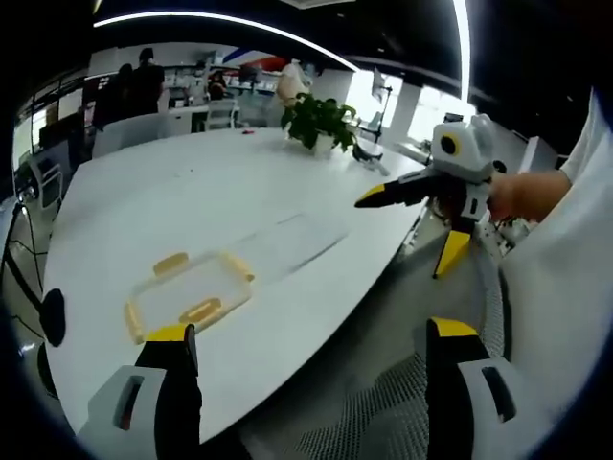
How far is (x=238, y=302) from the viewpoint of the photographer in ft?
0.842

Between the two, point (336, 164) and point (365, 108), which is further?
point (365, 108)

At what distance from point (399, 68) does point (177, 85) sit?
5.723 meters

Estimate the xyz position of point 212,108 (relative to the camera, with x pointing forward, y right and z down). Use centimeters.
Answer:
(235.6, -148.1, -182.7)

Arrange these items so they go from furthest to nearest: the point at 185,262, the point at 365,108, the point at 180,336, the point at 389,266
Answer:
the point at 365,108
the point at 389,266
the point at 185,262
the point at 180,336

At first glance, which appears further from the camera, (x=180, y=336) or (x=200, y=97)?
(x=200, y=97)

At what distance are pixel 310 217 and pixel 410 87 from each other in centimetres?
613.3

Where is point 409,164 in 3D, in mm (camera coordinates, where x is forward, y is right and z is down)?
(1420, 775, -533)

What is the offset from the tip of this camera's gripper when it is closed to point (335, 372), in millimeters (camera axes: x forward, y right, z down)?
(86, 33, 126)

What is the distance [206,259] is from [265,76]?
5258 millimetres

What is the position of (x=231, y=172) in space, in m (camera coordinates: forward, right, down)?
(0.585, -0.252, -0.184)

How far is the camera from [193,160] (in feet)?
2.059

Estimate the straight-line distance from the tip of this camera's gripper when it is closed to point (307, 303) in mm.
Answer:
169

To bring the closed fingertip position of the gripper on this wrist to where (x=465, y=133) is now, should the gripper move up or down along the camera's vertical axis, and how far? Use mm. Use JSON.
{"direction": "up", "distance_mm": 161}

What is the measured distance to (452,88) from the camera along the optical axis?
11.326ft

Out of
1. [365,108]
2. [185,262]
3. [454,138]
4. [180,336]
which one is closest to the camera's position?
[180,336]

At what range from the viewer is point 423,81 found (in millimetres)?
3866

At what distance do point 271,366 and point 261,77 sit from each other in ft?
17.085

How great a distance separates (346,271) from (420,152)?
4.079 meters

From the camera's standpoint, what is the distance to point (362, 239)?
1.474 ft

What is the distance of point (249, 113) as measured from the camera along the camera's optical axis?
2.596m

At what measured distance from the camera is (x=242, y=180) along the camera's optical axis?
0.557 meters

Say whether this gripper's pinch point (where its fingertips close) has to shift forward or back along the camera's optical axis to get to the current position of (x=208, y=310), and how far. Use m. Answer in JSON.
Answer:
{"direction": "forward", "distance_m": 0.085}

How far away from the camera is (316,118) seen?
76.7cm

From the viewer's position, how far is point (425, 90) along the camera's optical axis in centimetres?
396.2

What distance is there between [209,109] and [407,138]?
4.843 meters

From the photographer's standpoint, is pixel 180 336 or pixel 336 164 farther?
pixel 336 164
